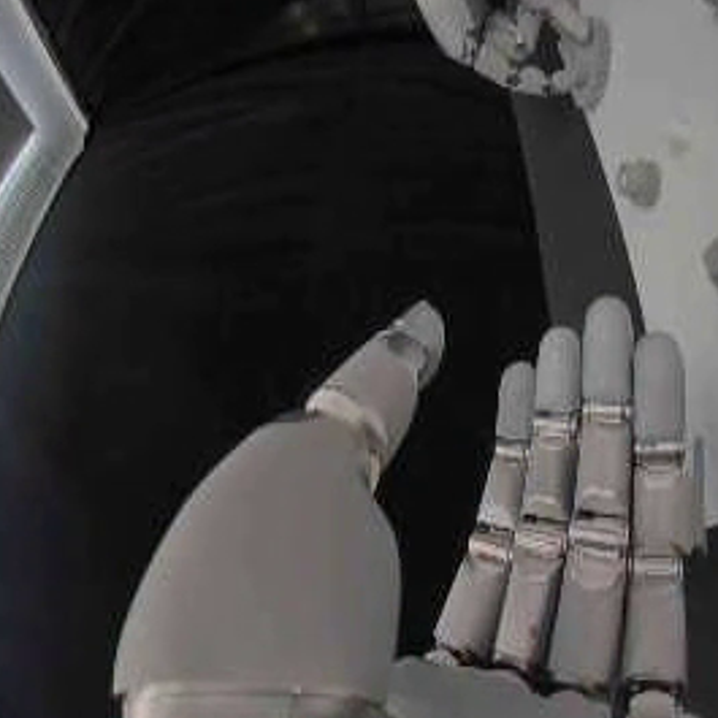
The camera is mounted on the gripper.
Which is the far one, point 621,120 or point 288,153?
point 288,153
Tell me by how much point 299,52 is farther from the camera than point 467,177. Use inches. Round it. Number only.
18
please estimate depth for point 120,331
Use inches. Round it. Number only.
37
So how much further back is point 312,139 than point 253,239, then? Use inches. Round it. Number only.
7
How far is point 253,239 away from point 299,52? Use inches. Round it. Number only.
40
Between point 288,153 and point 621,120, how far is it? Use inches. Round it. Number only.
46
